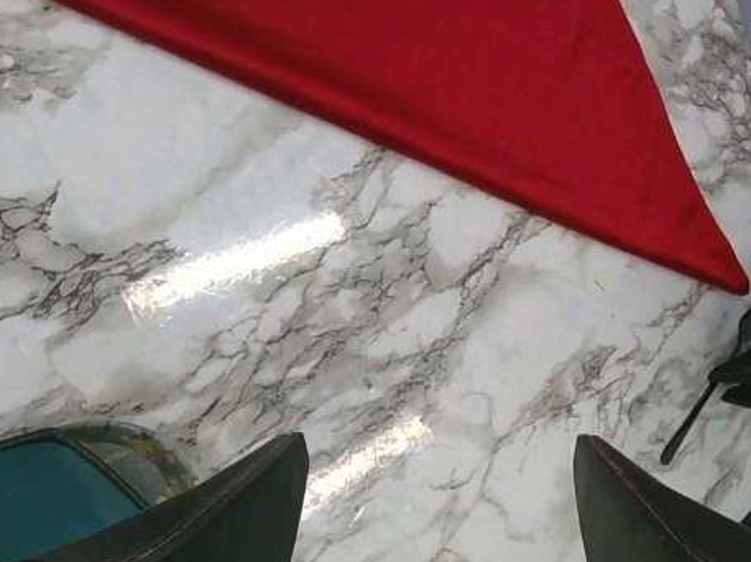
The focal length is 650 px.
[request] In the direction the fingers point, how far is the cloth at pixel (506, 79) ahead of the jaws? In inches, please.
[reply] Roughly 13.5 in
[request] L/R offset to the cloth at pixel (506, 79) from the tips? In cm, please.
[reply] Right 3.4 cm
